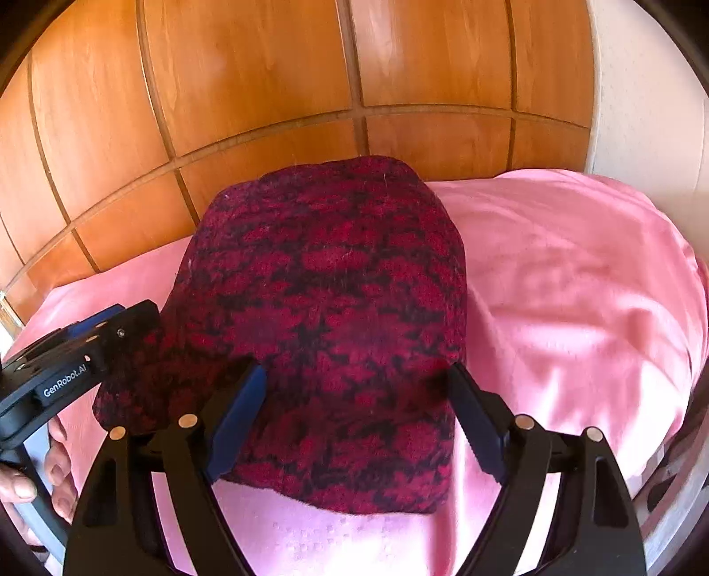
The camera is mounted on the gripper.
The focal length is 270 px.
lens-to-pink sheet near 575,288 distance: 240 millimeters.
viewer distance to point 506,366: 190 millimeters.
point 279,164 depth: 458 millimeters.
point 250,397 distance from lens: 90 millimeters.
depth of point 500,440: 65 millimeters.
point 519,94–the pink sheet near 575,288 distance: 522 millimeters.
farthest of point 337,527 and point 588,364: Point 588,364.
